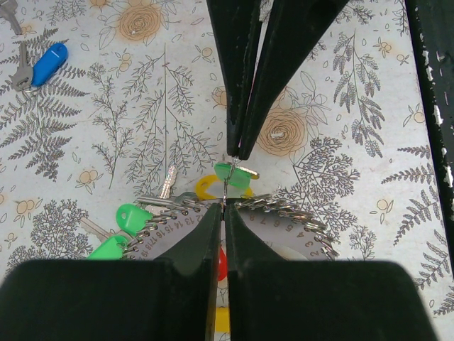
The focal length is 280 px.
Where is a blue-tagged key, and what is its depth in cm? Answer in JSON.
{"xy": [55, 56], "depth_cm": 25.6}
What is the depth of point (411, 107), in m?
0.21
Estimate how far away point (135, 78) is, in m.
0.24
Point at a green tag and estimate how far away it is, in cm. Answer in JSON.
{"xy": [131, 217], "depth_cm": 20.9}
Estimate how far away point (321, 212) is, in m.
0.20
